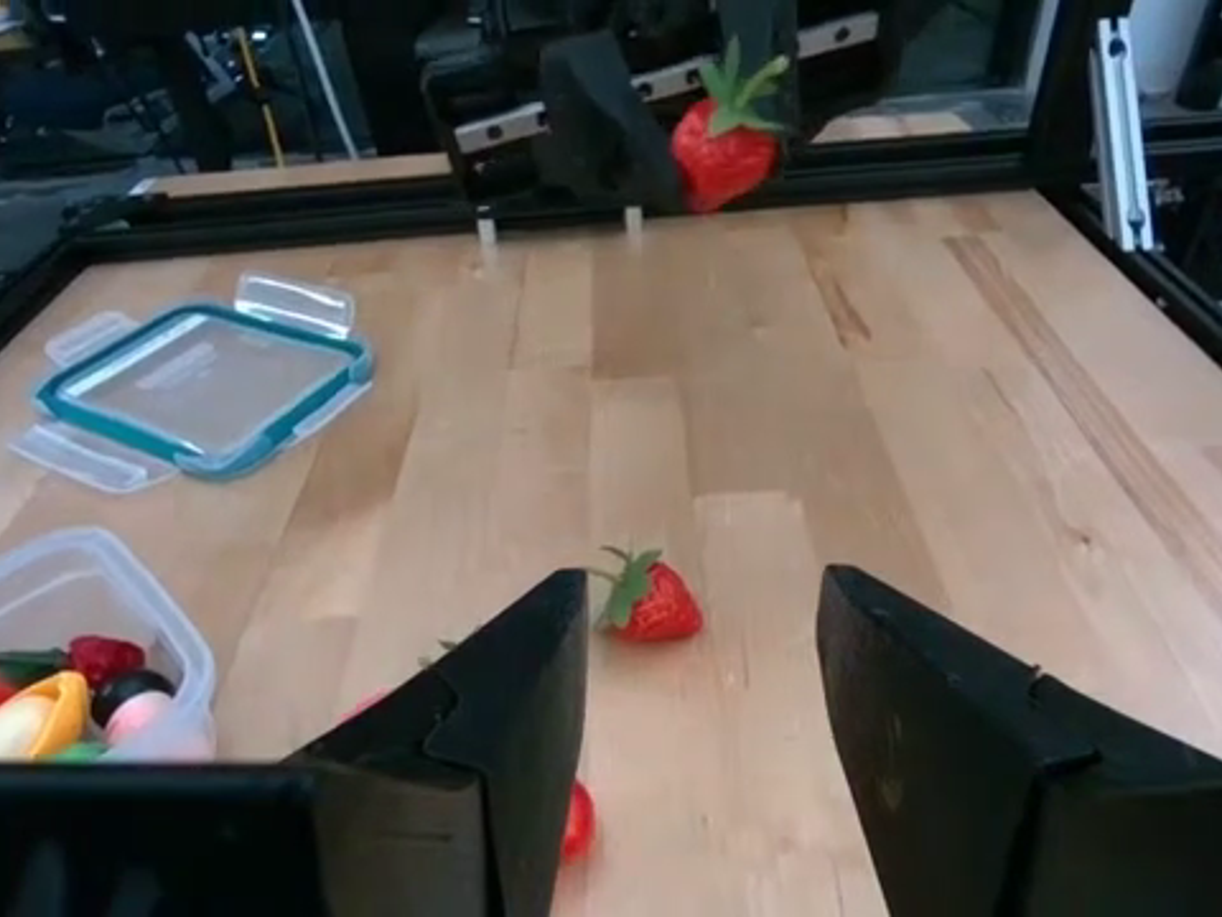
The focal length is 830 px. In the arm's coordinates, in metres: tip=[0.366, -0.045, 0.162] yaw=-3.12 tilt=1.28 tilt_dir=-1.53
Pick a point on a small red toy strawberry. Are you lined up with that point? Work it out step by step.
Small red toy strawberry: pixel (653, 612)
Going straight down, the gripper lands: below the image
Gap right in the image: about -0.011 m
Gap up in the image: about 0.135 m
Image right, in the arm's axes = (cos(yaw), sin(yaw)) = (cos(-3.12), sin(-3.12)) = (-1.000, -0.022)
Image up, in the arm's axes = (-sin(yaw), cos(yaw)) = (0.022, -1.000)
Move = gap right * image right + gap up * image up = -0.011 * (-1.000, -0.022) + 0.135 * (0.022, -1.000) = (0.014, -0.135) m
New position = tip + move = (0.366, -0.045) + (0.014, -0.135) = (0.380, -0.180) m
Length of the move = sqrt(0.014^2 + (-0.135)^2) = 0.136 m
Lined up (within 0.02 m)? 0.136 >= 0.02, so no
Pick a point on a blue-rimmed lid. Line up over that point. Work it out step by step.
Blue-rimmed lid: pixel (217, 383)
Going straight down, the gripper lands: below the image
Gap right in the image: about -0.254 m
Gap up in the image: about 0.323 m
Image right, in the arm's axes = (cos(yaw), sin(yaw)) = (cos(-3.12), sin(-3.12)) = (-1.000, -0.022)
Image up, in the arm's axes = (-sin(yaw), cos(yaw)) = (0.022, -1.000)
Move = gap right * image right + gap up * image up = -0.254 * (-1.000, -0.022) + 0.323 * (0.022, -1.000) = (0.261, -0.317) m
New position = tip + move = (0.366, -0.045) + (0.261, -0.317) = (0.627, -0.362) m
Length of the move = sqrt(0.261^2 + (-0.317)^2) = 0.411 m
Lined up to begin with (within 0.02 m)? 0.411 >= 0.02, so no
